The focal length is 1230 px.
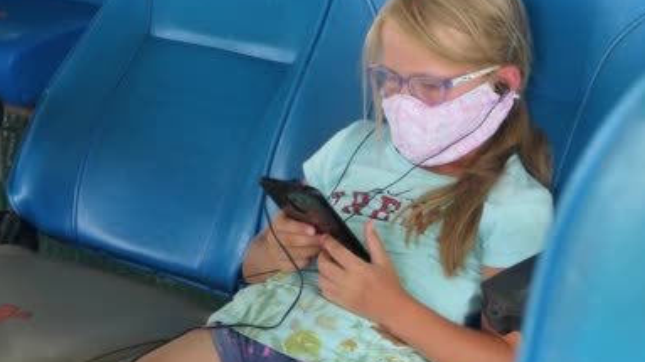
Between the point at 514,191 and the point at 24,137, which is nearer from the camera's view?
the point at 514,191

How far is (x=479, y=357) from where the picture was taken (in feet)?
4.43

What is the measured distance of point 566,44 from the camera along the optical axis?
5.11 feet

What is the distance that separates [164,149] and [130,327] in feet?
1.00

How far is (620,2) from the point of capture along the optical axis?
152cm

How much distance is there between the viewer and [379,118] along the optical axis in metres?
1.62

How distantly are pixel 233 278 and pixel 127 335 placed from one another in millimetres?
185

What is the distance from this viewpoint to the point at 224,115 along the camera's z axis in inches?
73.3

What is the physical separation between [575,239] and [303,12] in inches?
52.0

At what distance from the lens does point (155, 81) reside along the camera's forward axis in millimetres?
1938

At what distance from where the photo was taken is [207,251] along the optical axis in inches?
70.2

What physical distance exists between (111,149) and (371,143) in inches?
18.8

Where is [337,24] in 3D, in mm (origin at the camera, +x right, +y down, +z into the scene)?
(22, -227, 1791)

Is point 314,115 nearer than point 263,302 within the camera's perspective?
No

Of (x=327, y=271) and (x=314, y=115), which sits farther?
(x=314, y=115)

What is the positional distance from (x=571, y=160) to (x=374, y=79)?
0.88 ft

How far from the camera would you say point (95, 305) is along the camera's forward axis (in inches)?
69.1

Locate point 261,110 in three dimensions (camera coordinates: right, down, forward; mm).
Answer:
(-90, -105, 1834)

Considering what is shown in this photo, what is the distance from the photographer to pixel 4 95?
2.76 m

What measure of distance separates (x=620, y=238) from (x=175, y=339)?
3.41 ft

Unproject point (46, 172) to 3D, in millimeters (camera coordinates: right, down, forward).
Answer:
(-432, -13, 1910)
